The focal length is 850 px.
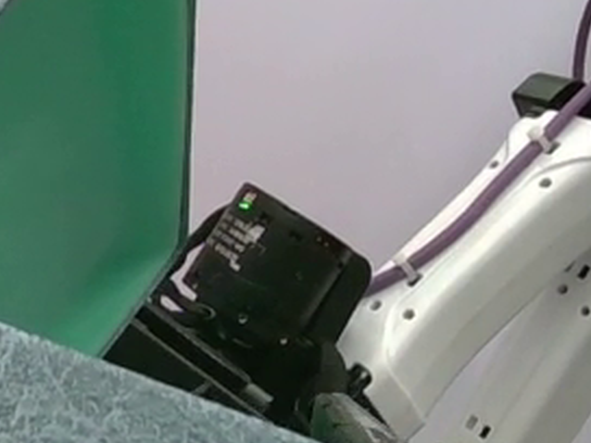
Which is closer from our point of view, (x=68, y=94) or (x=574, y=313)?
(x=68, y=94)

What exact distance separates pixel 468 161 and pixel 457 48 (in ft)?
0.331

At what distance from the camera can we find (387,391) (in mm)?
397

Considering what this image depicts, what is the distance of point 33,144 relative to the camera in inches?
4.62

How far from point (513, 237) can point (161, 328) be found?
20.4 centimetres

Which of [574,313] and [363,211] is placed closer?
[574,313]

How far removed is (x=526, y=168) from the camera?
444mm

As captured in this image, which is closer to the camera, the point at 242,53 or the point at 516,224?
the point at 516,224

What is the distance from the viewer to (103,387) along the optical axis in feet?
0.238

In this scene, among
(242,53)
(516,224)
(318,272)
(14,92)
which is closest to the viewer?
(14,92)

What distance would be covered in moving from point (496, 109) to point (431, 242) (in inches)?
15.55

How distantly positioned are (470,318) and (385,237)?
38.9cm

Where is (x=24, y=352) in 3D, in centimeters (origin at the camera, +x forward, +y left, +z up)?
(7.2, 2.4, -1.2)

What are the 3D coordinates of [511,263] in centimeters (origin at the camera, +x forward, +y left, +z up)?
(42.5, -10.2, -2.1)

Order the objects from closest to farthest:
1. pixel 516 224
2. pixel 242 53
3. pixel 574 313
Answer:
pixel 516 224 → pixel 574 313 → pixel 242 53

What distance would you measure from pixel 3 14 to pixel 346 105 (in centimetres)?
70.6

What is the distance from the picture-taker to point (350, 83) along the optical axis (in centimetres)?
78.1

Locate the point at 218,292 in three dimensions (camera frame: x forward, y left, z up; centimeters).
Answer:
(34.8, 3.2, -2.9)

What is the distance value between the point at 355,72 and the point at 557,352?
0.377m

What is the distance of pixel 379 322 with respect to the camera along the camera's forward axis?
41.1 cm

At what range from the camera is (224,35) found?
0.767m

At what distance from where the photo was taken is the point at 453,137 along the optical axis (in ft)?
2.606

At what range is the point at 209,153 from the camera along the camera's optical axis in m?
0.780
